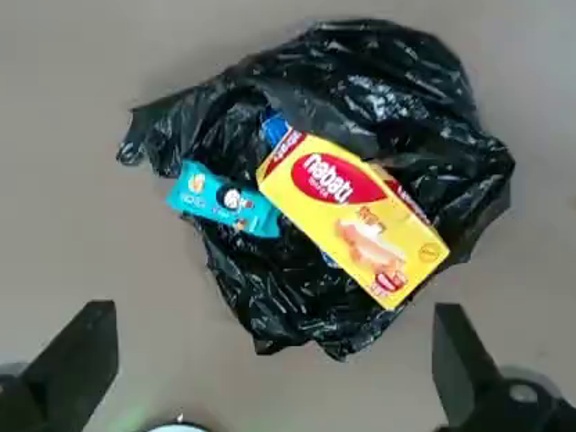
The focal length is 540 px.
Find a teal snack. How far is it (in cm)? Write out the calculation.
Position in the image: (201, 193)
Opposite edges: (176, 182), (277, 216)
Size in the image = sqrt((277 - 176)^2 + (216 - 182)^2) = 107 px
Physical size: about 11.7 cm
Depth = focal length * physical size / size in the image = 540 * 11.7 / 107 = 59.0 cm
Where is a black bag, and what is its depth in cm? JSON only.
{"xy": [377, 87], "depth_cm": 55.1}
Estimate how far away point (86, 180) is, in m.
0.629
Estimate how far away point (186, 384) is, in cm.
69.9
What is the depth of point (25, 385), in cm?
10.1
